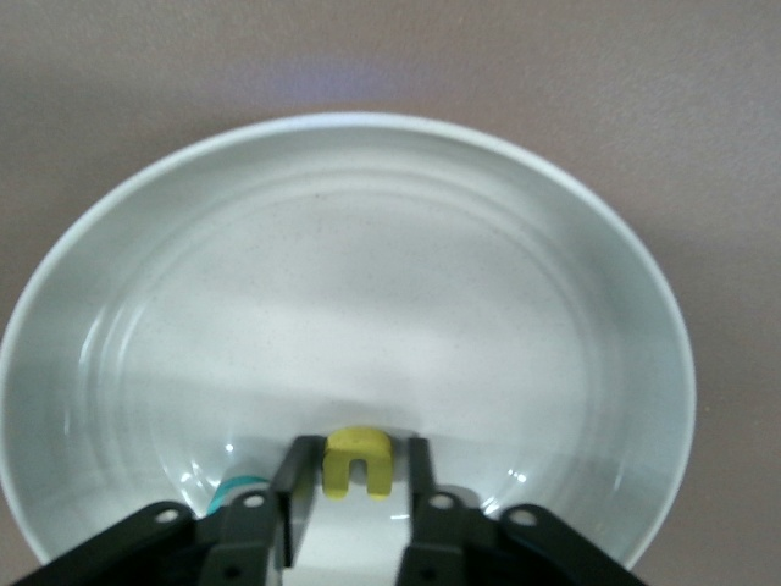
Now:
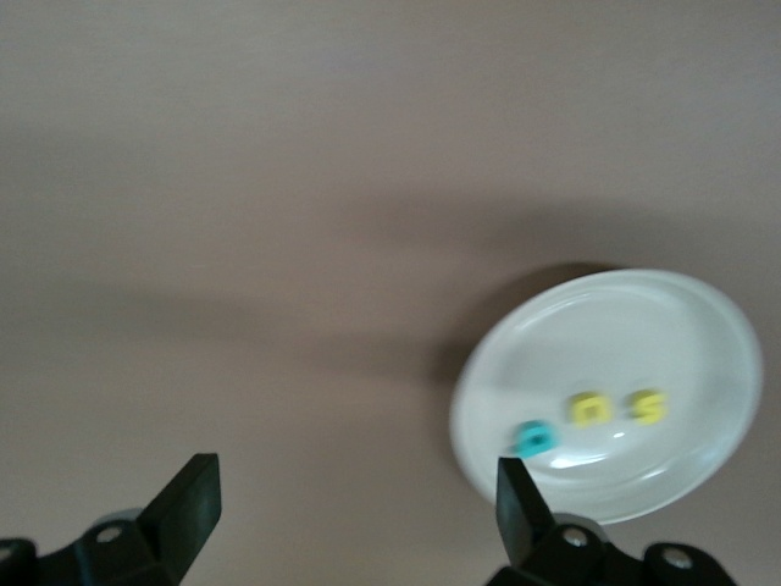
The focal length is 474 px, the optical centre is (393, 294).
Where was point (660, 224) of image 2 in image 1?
[509, 54]
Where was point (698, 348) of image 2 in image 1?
[582, 358]
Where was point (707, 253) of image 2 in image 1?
[610, 144]
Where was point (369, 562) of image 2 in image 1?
out of view
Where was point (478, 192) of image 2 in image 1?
out of view
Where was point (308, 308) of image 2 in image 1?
out of view
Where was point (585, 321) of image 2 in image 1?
[335, 274]
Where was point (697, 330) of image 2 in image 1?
[580, 317]
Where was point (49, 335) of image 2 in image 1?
out of view
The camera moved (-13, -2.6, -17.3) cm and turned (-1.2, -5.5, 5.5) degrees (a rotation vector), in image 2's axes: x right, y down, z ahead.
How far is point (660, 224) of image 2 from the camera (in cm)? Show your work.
Match in image 1: (509, 54)
Lens distortion: small
With the camera's turn undone = (509, 54) rotated by (1.2, 5.5, -5.5) degrees = (535, 22)
Shift in y = 22 - 224 = -202 px
Pixels from centre = 22 - 294 = -272 px
Depth = (focal length * move down - pixels from centre * move ahead) / shift = (474 * (-2.6) - (-272) * (-17.3)) / (-202) = (-1232.4 - 4705.6) / (-202) = -5938 / (-202) = 29.4 cm
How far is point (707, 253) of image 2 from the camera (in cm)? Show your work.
Match in image 1: (610, 144)
Lens distortion: small
With the camera's turn undone = (610, 144) rotated by (1.2, 5.5, -5.5) degrees = (652, 102)
Shift in y = 102 - 253 = -151 px
Pixels from centre = 102 - 294 = -192 px
Depth = (focal length * move down - pixels from centre * move ahead) / shift = (474 * (-2.6) - (-192) * (-17.3)) / (-151) = (-1232.4 - 3321.6) / (-151) = -4554 / (-151) = 30.2 cm
